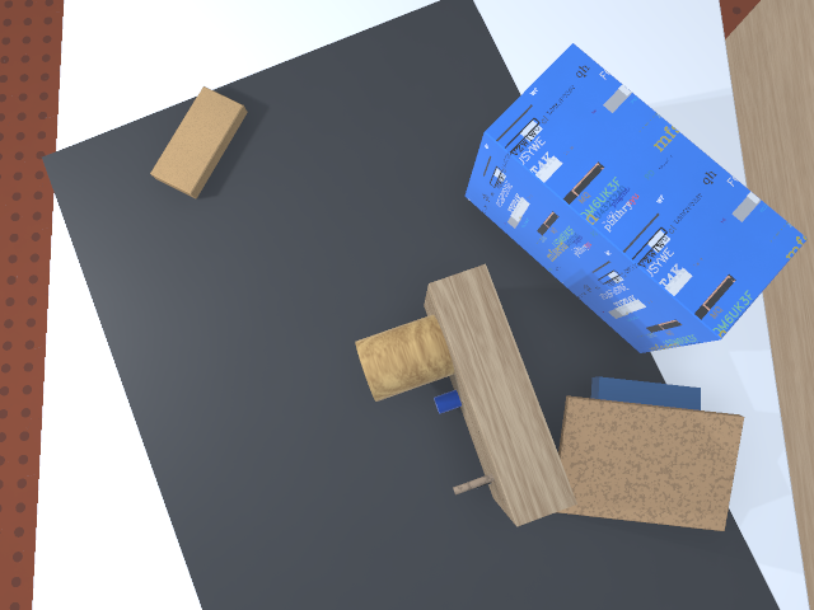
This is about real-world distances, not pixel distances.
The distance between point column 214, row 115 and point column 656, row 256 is 36 cm.
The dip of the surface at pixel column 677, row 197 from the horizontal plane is 0°.
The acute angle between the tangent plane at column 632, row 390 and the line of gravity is 90°.
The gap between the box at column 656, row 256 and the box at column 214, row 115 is 20 cm.
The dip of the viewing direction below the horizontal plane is 81°.
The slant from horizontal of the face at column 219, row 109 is 0°.
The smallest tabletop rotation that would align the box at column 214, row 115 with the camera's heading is 26°.
